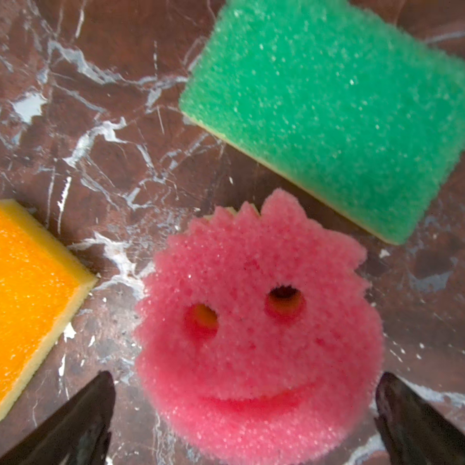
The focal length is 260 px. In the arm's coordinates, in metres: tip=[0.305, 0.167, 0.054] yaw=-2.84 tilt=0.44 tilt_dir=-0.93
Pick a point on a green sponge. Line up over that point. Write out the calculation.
Green sponge: pixel (338, 109)
Spot straight below the gripper: (248, 370)
Error right in the picture ≈ 0.035 m
Error up in the picture ≈ 0.098 m
Picture right, in the arm's axes = (cos(yaw), sin(yaw)) = (cos(-2.84), sin(-2.84)) = (-0.955, -0.297)
Picture up, in the arm's axes = (-sin(yaw), cos(yaw)) = (0.297, -0.955)
Move = error right × picture right + error up × picture up = 0.035 × (-0.955, -0.297) + 0.098 × (0.297, -0.955) = (-0.004, -0.104) m
New position = tip + move = (0.305, 0.167) + (-0.004, -0.104) = (0.301, 0.063) m
Distance to move = √((-0.004)² + (-0.104)²) = 0.104 m
Lined up before moving (within 0.02 m)? 0.104 ≥ 0.02, so no
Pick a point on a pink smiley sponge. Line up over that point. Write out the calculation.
Pink smiley sponge: pixel (258, 322)
Spot straight below the gripper: (248, 370)
Error right in the picture ≈ 0.003 m
Error up in the picture ≈ 0.018 m
Picture right, in the arm's axes = (cos(yaw), sin(yaw)) = (cos(-2.84), sin(-2.84)) = (-0.955, -0.297)
Picture up, in the arm's axes = (-sin(yaw), cos(yaw)) = (0.297, -0.955)
Move = error right × picture right + error up × picture up = 0.003 × (-0.955, -0.297) + 0.018 × (0.297, -0.955) = (0.002, -0.018) m
New position = tip + move = (0.305, 0.167) + (0.002, -0.018) = (0.307, 0.149) m
Distance to move = √(0.002² + (-0.018)²) = 0.018 m
Lined up before moving (within 0.02 m)? 0.018 < 0.02, so yes
